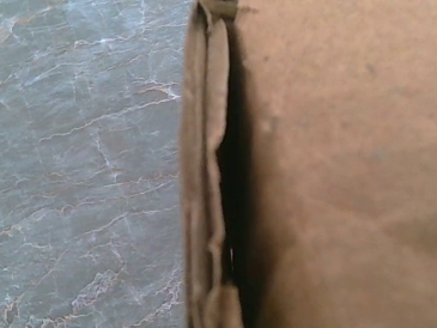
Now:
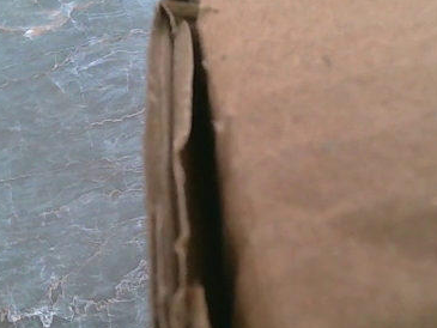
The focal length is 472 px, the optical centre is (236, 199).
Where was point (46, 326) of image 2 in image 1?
out of view
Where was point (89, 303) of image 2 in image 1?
[45, 321]
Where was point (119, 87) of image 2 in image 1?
[65, 101]
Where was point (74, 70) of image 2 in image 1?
[19, 85]
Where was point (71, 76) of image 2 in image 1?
[16, 92]
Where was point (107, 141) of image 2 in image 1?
[56, 156]
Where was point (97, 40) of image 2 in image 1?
[41, 54]
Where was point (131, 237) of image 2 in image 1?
[85, 251]
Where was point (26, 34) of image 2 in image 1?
out of view
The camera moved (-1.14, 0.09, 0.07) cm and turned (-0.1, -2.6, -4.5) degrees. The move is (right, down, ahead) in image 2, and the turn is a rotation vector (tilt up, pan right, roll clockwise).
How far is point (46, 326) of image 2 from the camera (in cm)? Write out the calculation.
Same point in image 1: out of view, so can't triangulate
Depth by eye ≈ 18.5 cm
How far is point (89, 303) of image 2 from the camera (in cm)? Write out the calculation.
Same point in image 1: (45, 321)
Lens distortion: small
Corrected for the turn = (45, 321) rotated by (0.1, 2.6, 4.5) degrees = (61, 304)
Parallax in x = 61 − 89 = -28 px
Pixels from centre = 61 − 236 = -175 px
Depth = (focal length × move right − pixels from centre × move ahead) ÷ parallax = (472 × (-1.14) − (-175) × 0.07) ÷ (-28) = (-538.08 − (-12.25)) ÷ (-28) = -525.83 ÷ (-28) = 18.8 cm
